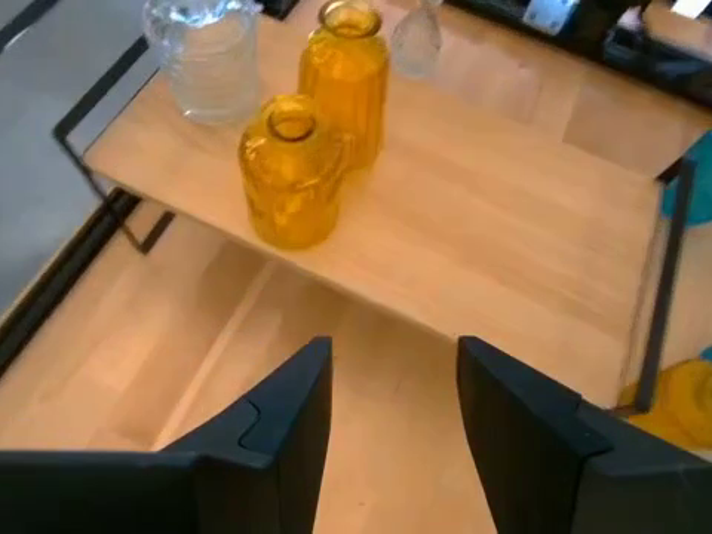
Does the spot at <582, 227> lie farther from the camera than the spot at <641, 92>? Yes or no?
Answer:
no
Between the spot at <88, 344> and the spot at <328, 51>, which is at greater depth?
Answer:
the spot at <88, 344>
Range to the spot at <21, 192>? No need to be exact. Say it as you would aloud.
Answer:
one hundred thirty-eight centimetres
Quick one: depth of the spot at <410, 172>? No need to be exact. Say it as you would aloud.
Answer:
thirty-seven centimetres
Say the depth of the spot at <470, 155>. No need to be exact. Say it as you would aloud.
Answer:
thirty-eight centimetres
